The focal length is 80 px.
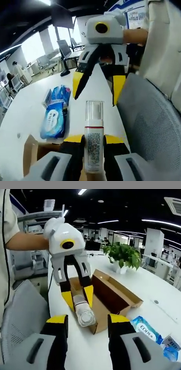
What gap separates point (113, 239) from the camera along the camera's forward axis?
19.010 ft

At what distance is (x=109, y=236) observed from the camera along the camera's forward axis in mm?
5820

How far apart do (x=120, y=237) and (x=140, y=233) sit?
5.478ft

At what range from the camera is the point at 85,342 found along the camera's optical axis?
23.1 cm

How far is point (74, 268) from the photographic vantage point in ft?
2.67

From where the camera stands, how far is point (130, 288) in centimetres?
55.0

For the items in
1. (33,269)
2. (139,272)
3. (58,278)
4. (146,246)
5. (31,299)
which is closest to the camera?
(58,278)

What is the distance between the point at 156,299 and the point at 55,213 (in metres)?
2.76

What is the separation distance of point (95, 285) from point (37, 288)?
1.72 meters

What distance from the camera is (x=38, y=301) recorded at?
0.30m

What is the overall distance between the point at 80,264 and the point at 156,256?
225.57 inches

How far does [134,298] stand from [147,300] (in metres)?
0.13

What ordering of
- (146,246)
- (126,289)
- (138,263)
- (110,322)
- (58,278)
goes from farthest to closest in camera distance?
(146,246), (138,263), (126,289), (58,278), (110,322)

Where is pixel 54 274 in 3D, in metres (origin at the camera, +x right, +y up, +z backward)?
(-0.078, 0.012, -0.171)

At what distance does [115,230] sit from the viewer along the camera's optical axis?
216.97 inches

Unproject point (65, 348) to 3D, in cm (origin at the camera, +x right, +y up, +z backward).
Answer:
(-2.5, -7.1, -6.2)

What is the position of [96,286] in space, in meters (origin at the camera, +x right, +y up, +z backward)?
(0.033, -0.040, -0.477)

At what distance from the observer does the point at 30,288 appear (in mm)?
275

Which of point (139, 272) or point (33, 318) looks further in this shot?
point (139, 272)

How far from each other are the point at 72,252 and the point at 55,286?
403mm

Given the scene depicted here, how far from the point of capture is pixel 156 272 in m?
2.36

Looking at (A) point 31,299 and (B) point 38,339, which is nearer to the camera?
(B) point 38,339

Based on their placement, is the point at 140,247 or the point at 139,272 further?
the point at 140,247
